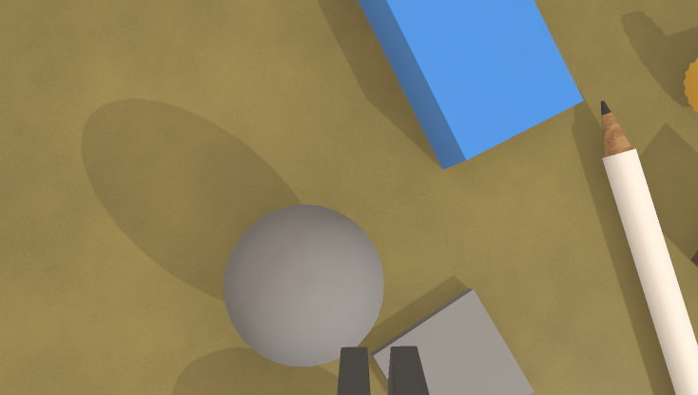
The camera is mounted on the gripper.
### For this image, is the camera closer to the marker at column 658, row 278 or not, when compared with the ball at column 303, row 285?
Nope

### Does the tile at column 462, row 365 lie beyond 11 centimetres of the camera?
Yep

### What depth would a depth sensor at the camera report for pixel column 114, row 34 in centimeters? A rough figure will do. Don't use digits.
Twenty-three centimetres

### The marker at column 658, row 278 and pixel column 70, row 71: distance in centimeters? A rough figure will do. Don't use digits.
Twenty-five centimetres

